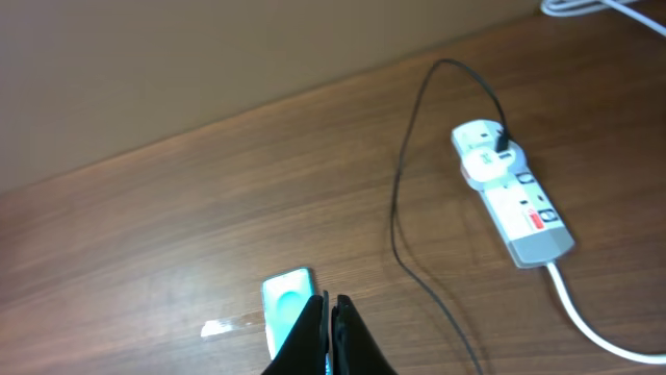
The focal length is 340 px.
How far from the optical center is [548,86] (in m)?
0.497

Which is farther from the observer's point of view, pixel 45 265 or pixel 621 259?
pixel 45 265

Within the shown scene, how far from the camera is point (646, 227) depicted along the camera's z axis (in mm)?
381

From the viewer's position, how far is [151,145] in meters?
0.677

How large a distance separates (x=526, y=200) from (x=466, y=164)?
8.2 cm

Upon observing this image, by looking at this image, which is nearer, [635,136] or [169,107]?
[635,136]

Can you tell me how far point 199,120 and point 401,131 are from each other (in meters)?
0.386

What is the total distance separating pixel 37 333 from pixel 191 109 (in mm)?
445

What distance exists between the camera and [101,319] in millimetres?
520

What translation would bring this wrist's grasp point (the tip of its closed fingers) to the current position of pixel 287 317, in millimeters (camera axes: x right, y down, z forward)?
(-54, 136, 345)

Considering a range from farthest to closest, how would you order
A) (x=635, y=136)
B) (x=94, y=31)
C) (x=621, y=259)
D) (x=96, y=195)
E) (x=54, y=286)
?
1. (x=96, y=195)
2. (x=54, y=286)
3. (x=94, y=31)
4. (x=635, y=136)
5. (x=621, y=259)

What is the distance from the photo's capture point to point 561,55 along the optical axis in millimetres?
515

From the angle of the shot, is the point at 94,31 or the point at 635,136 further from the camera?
the point at 94,31

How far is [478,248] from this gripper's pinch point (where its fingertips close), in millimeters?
376

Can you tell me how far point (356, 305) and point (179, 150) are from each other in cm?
44.7

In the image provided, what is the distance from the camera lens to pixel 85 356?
0.497 meters

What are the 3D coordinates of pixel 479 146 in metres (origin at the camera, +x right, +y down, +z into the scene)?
(0.188, -0.051, 0.423)

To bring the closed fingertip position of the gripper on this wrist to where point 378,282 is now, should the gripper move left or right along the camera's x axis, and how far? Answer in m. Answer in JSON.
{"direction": "right", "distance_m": 0.063}

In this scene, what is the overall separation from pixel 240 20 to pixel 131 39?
0.535ft

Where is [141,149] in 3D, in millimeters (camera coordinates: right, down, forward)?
(-381, -75, 679)

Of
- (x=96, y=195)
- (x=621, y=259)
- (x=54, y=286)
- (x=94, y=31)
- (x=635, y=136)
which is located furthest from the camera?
(x=96, y=195)

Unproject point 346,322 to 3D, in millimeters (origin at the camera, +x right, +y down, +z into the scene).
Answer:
(4, 30, 75)

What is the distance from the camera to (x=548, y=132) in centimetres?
46.4

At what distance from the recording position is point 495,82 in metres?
0.525

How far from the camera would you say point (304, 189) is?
20.82 inches

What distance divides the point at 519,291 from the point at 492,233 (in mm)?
73

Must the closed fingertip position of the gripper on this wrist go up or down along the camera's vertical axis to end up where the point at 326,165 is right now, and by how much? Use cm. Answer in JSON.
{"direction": "up", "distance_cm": 6.9}
